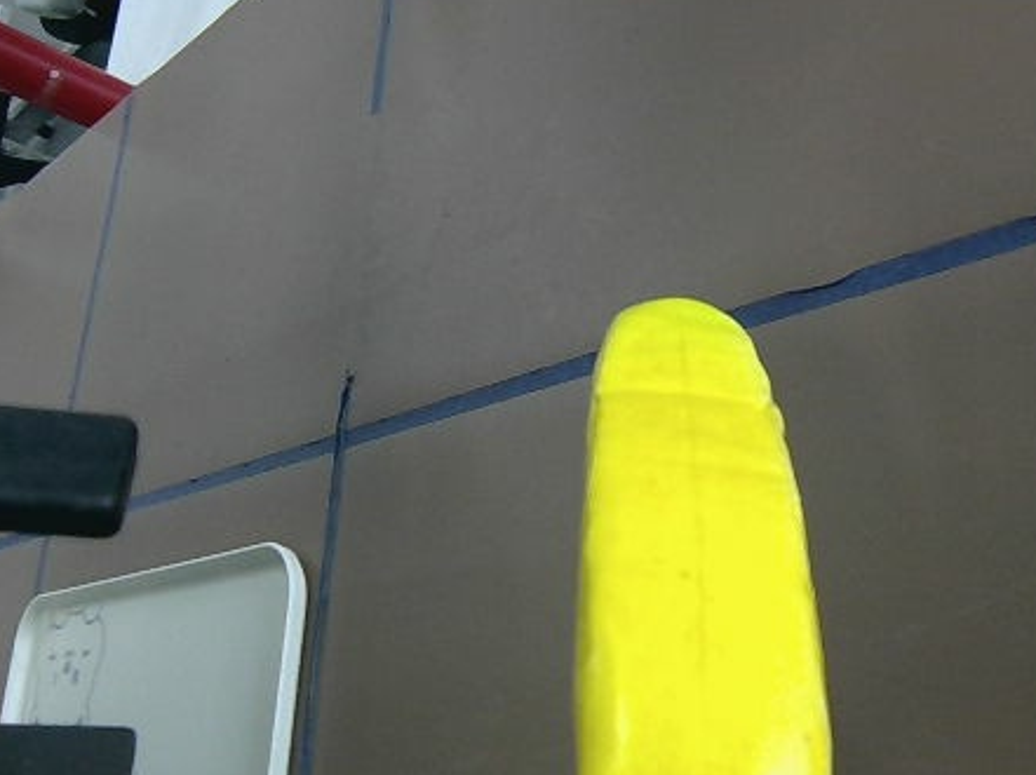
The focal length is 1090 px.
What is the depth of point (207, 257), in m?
0.78
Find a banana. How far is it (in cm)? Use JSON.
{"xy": [705, 745], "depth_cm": 11.2}
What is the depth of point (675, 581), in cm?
12.3
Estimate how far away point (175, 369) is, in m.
0.77
